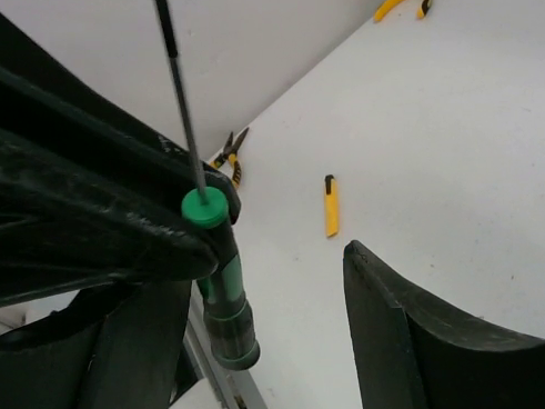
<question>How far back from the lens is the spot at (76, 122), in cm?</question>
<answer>Estimated at 8.6 centimetres.</answer>
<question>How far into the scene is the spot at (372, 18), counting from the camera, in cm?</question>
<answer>The spot at (372, 18) sits about 77.5 centimetres away.</answer>
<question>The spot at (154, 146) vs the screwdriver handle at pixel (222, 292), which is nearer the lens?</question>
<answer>Going with the spot at (154, 146).</answer>
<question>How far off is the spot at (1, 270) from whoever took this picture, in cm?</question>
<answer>Roughly 10.5 centimetres from the viewpoint.</answer>
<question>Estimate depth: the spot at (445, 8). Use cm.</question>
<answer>Its depth is about 67.5 centimetres.</answer>
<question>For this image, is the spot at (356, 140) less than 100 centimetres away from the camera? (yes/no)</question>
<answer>Yes</answer>
